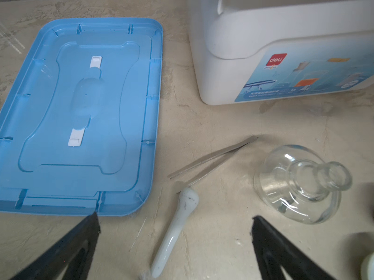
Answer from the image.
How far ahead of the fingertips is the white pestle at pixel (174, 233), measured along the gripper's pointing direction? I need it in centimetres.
Something like 5.5 centimetres.

